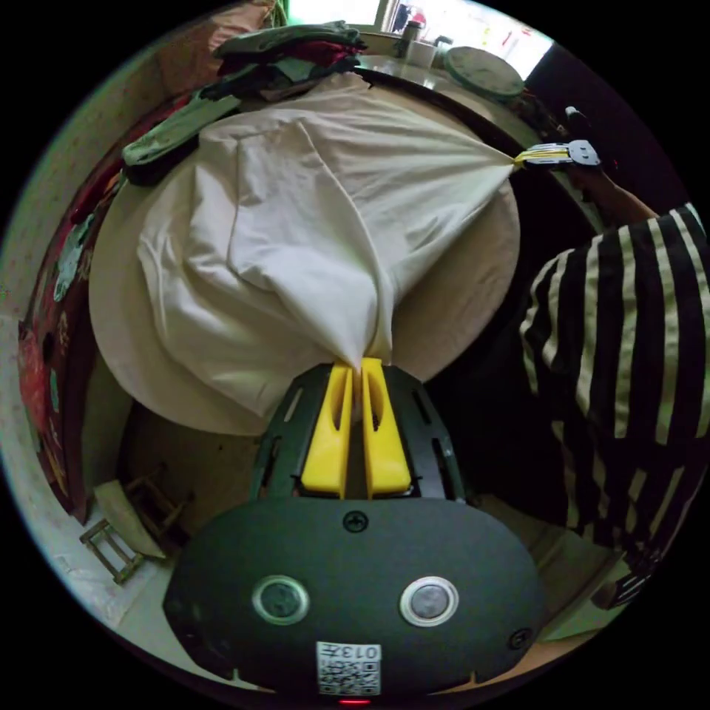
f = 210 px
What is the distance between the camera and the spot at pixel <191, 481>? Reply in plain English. The spot at pixel <191, 481> sits about 94.0 centimetres away.
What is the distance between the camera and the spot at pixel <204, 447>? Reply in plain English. The spot at pixel <204, 447> sits about 96.8 centimetres away.
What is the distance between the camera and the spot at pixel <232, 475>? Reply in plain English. The spot at pixel <232, 475> sits about 97.9 centimetres away.
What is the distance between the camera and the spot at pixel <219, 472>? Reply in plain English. The spot at pixel <219, 472> sits about 97.0 centimetres away.
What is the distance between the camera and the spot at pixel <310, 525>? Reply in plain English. The spot at pixel <310, 525> sits about 4.3 centimetres away.
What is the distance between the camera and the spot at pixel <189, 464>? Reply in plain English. The spot at pixel <189, 464> sits about 94.8 centimetres away.
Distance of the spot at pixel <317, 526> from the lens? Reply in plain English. Looks like 4.3 centimetres.
